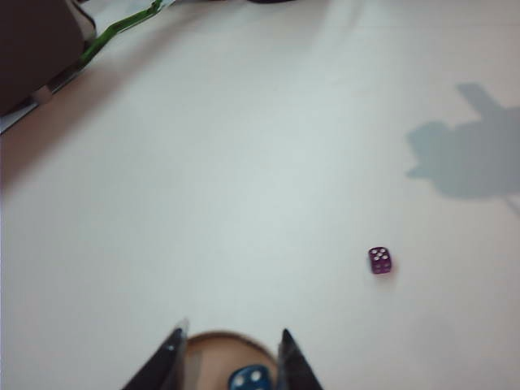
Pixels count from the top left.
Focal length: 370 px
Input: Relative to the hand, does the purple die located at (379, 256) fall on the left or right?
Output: right
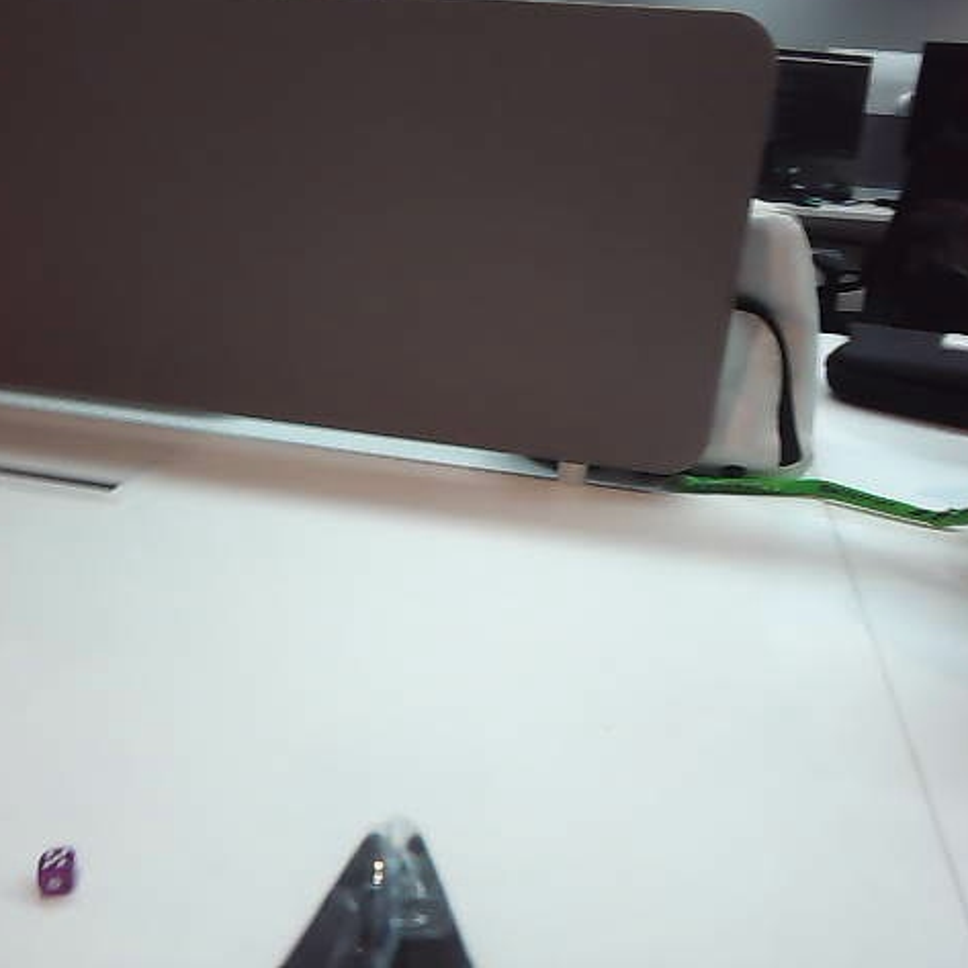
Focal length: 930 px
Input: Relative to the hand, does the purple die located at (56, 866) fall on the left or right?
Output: left
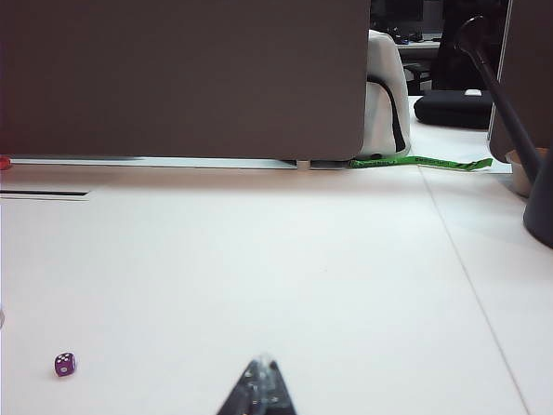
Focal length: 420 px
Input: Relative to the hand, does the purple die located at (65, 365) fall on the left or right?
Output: left
